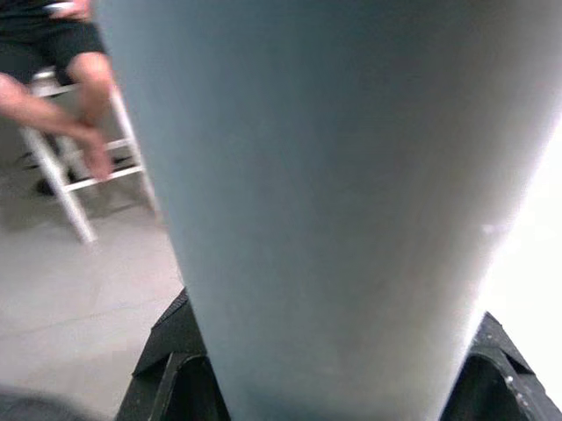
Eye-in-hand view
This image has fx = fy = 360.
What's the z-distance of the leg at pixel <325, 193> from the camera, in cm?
4 cm.
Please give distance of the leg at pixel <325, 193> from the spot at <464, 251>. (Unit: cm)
2 cm.
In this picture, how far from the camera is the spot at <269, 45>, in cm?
4 cm.
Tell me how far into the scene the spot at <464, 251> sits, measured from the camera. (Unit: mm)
47 mm.
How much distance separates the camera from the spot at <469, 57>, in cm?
4 cm.
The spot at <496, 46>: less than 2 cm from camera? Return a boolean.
False
